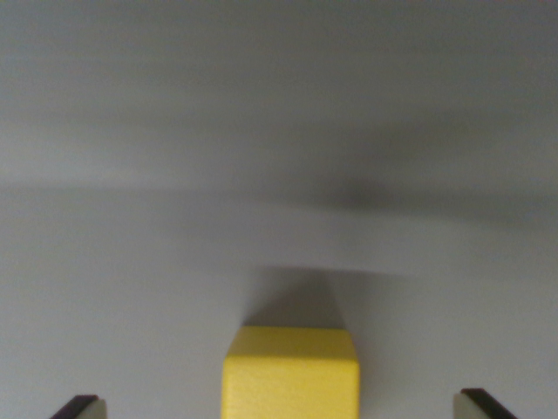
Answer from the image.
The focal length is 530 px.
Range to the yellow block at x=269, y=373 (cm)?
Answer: roughly 16.8 cm
